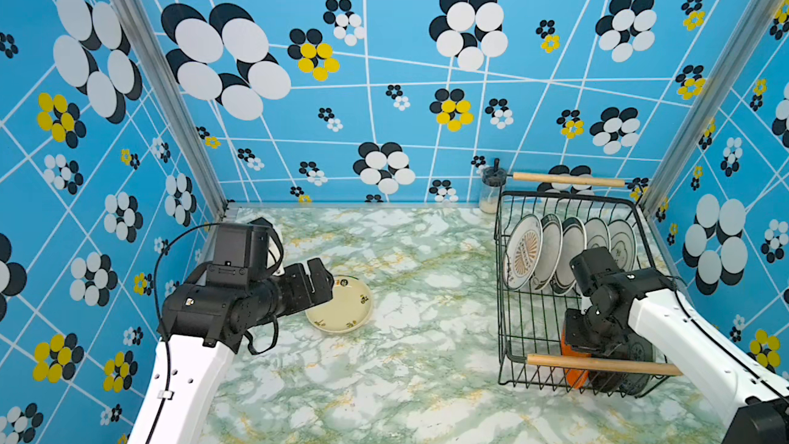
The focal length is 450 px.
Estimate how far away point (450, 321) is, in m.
1.003
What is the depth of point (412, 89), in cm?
100.8
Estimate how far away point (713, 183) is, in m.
1.012
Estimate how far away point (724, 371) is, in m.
0.472
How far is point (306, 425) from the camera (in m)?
0.861
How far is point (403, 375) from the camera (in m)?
0.928
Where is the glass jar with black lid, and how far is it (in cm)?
(494, 176), 115.3 cm
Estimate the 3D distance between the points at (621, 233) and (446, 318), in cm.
43.5
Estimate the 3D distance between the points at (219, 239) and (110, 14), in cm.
61.3
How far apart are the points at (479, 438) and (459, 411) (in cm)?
6.1
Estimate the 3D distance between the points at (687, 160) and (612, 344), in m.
0.622
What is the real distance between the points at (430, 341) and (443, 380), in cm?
9.1
